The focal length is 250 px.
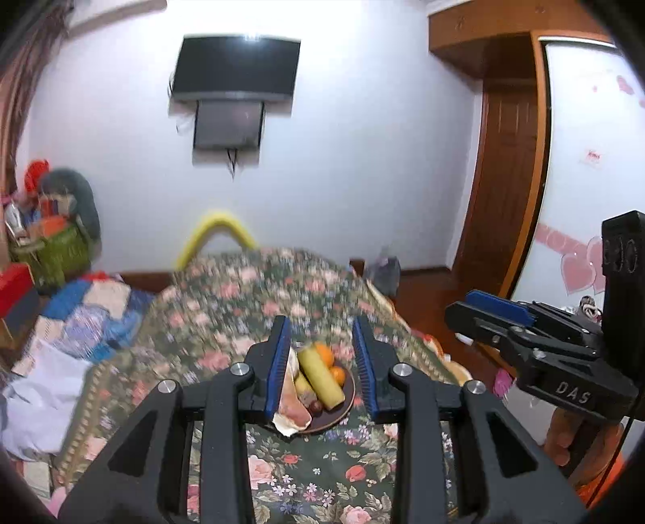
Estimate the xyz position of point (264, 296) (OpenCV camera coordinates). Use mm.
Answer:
(-154, 95, 631)

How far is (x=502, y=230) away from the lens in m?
1.696

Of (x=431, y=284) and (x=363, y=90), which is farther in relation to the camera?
(x=431, y=284)

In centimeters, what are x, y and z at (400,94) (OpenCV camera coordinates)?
(57.2, -123.8, 148.5)

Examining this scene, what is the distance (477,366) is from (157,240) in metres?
2.122

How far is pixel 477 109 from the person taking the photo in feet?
5.595

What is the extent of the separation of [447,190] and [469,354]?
1443mm

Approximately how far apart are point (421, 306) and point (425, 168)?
1122mm

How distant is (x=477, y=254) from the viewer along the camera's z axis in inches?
77.92

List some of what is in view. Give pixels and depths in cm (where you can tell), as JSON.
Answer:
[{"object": "wooden door", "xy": [508, 181], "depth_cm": 158.1}, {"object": "dark round plate", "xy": [348, 397], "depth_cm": 35.5}, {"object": "floral tablecloth", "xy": [323, 476]}, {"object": "mounted TV", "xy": [236, 69], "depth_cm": 103.6}, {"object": "dark red grape", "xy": [317, 408], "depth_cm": 32.3}]

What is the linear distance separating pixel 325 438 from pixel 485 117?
8.411ft

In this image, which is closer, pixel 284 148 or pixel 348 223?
pixel 284 148

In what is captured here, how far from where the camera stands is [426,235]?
212.4 cm

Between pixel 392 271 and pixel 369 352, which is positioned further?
pixel 392 271

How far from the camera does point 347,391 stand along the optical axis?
368 mm

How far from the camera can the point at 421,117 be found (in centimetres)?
162.1

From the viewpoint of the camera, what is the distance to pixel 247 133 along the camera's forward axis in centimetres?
123.5

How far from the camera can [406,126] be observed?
5.294ft
